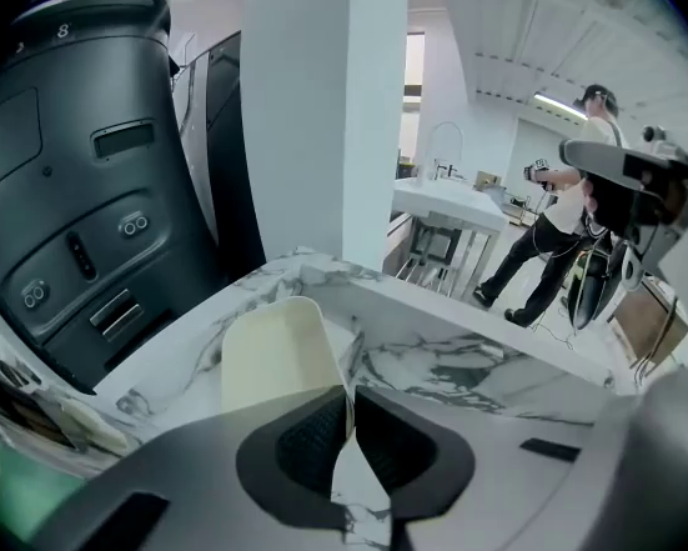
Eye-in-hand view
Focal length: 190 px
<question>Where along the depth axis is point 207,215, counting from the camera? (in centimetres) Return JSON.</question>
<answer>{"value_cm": 59.9}</answer>
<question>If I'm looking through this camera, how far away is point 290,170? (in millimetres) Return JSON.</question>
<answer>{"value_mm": 286}</answer>
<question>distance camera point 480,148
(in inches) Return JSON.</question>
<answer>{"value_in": 133.9}</answer>
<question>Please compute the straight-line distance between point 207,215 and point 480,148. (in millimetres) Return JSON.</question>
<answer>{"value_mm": 5359}</answer>
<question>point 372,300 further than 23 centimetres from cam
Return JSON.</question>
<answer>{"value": false}</answer>
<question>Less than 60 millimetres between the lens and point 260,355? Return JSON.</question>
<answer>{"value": false}</answer>
